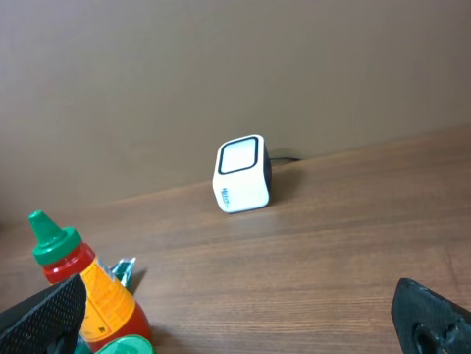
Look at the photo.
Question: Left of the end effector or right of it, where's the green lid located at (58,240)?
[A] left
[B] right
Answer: [A]

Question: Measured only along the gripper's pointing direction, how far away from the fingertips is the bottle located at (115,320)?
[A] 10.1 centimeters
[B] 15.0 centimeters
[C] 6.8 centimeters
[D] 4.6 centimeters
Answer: [B]

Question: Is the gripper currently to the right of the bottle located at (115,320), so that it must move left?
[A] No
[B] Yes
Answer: [B]

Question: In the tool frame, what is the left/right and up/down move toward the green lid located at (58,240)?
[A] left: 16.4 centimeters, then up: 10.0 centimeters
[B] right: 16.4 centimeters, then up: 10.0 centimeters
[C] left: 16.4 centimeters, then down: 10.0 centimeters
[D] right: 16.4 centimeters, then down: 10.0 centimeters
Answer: [C]

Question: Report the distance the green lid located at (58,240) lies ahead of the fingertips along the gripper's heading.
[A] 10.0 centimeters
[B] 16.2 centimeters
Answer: [B]

